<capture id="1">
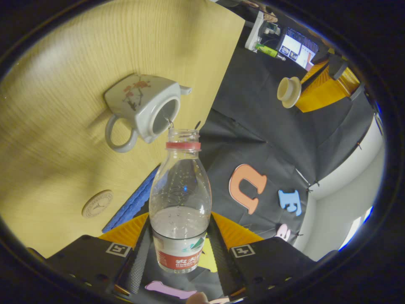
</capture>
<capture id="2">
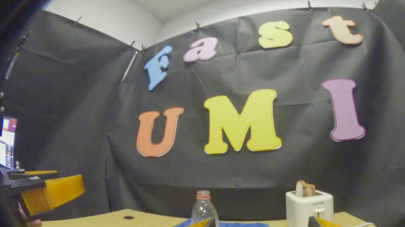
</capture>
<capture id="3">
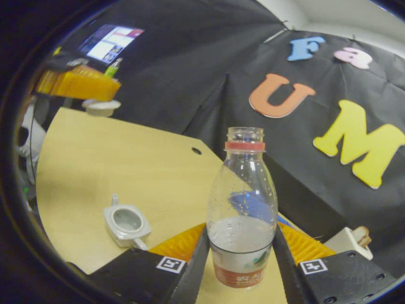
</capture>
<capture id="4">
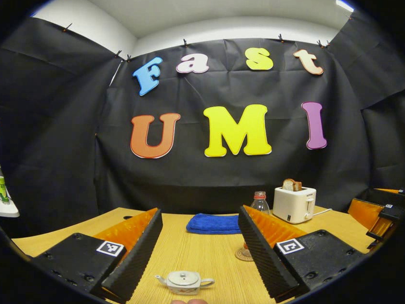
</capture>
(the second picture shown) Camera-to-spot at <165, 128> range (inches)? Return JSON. {"answer_in": 39.4}
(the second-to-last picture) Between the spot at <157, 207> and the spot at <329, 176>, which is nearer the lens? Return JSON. {"answer": "spot at <157, 207>"}
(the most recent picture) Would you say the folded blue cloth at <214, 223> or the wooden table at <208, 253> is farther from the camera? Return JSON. {"answer": "folded blue cloth"}
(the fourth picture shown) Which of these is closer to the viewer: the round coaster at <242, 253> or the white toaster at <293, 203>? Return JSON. {"answer": "round coaster"}
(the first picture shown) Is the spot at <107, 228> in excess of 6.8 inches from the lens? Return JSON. {"answer": true}
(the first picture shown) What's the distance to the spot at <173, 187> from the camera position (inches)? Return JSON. {"answer_in": 4.0}
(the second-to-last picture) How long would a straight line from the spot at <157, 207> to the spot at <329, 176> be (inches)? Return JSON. {"answer_in": 24.3}
